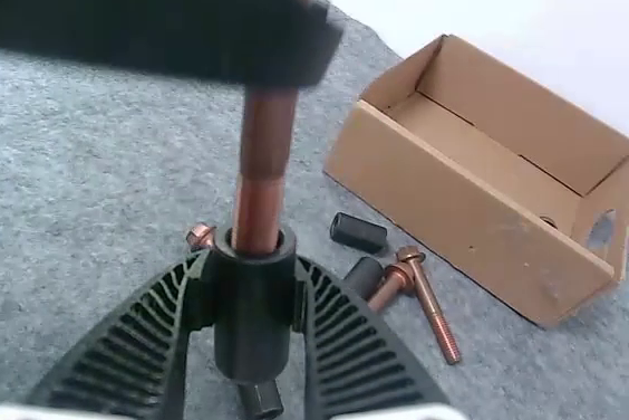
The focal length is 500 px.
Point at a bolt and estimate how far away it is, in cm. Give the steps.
Location: (409, 254)
Opposite edges: (406, 247), (460, 359)
Span in the image = √((460 − 406)² + (359 − 247)²) = 124 px
Physical span ≈ 7.3 cm
Depth = focal length × physical span ÷ span in the image = 500 × 7.3 ÷ 124 = 29.4 cm
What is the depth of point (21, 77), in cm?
35.2
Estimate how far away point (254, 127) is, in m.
0.099
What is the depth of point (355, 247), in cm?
33.6
